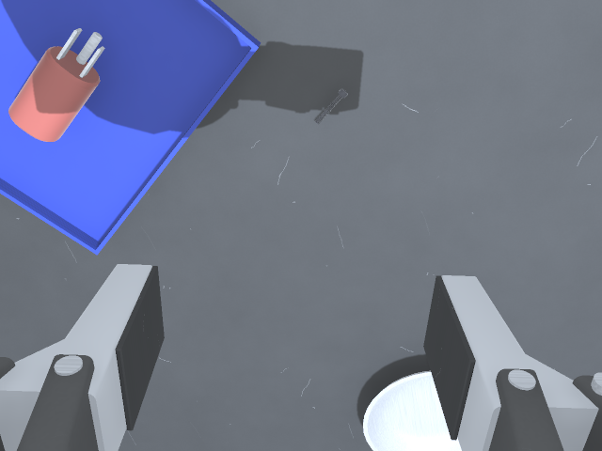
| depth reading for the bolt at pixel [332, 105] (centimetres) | 29.3 |
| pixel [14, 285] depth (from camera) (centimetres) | 36.0 |
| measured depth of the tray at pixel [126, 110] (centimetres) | 29.9 |
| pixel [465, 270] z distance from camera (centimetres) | 34.5 |
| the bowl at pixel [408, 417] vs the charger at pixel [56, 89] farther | bowl |
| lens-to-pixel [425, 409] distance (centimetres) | 39.8 |
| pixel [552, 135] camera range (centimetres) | 30.2 |
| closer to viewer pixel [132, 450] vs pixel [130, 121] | pixel [130, 121] |
